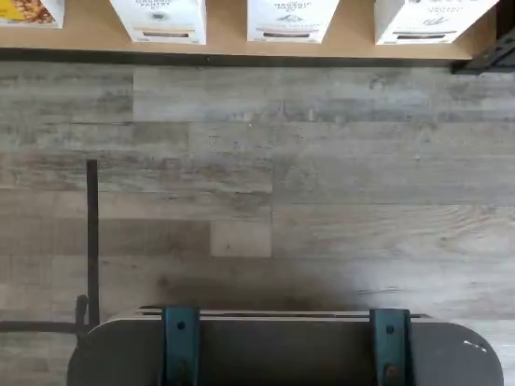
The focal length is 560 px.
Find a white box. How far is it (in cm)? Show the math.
Pixel: (151, 20)
Edges: (122, 22), (205, 22)
Size in the image = 205 - 122 = 83 px
Real size: about 12.2 cm
Depth = focal length * real size / size in the image = 560 * 12.2 / 83 = 82.3 cm
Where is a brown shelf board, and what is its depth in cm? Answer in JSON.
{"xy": [92, 27], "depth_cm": 92.1}
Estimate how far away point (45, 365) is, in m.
0.999
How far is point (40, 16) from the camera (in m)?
0.867
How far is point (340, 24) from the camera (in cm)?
91.1
